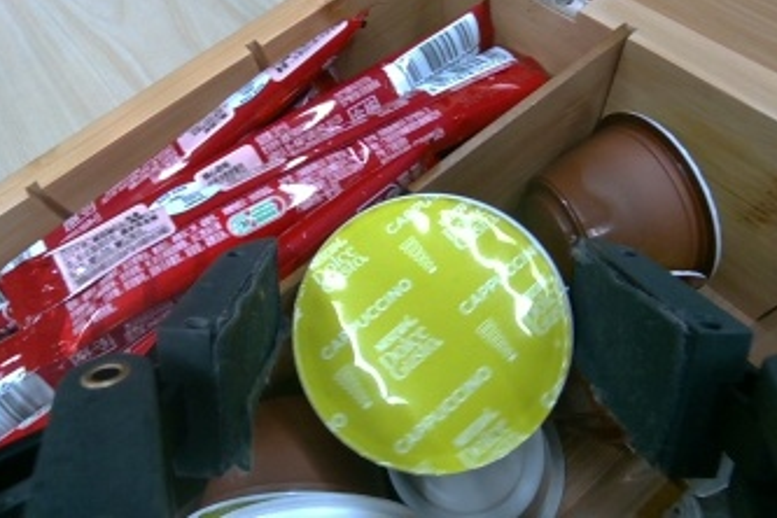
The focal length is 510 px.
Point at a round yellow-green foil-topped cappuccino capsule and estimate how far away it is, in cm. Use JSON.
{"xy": [432, 318], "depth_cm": 8.3}
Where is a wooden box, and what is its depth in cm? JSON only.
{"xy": [708, 45], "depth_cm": 11.8}
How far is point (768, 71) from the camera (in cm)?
11.1
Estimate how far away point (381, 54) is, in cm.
17.0
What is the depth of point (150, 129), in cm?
13.7
